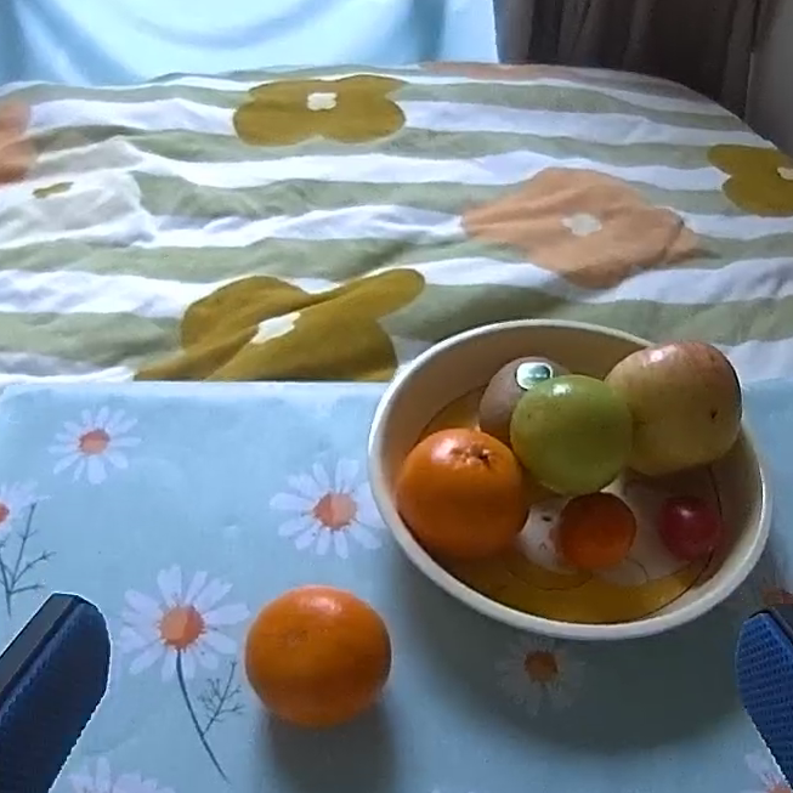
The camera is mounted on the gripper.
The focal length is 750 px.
**Copying the photo's arrangement of the orange at pixel <319, 646> and the green apple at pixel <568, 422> onto a shelf, which side would the green apple occupy, right or left?**
right

**Viewing this image upside down (turned, not mirrored), which side of the green apple is the orange at pixel <319, 646> on, left or right?**
right

**Tearing strips off a print of this image starting at its bottom, which of the green apple or the orange at pixel <319, 646> is torn away first?**
the orange

